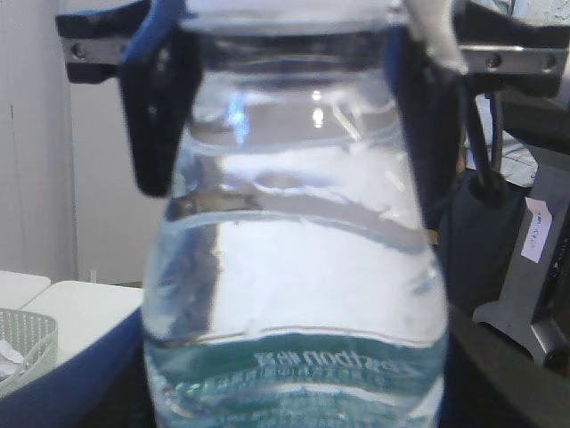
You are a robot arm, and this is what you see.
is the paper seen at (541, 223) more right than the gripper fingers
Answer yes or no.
yes
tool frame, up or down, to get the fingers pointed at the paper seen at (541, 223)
down
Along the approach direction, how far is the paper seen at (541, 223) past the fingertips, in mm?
281 mm
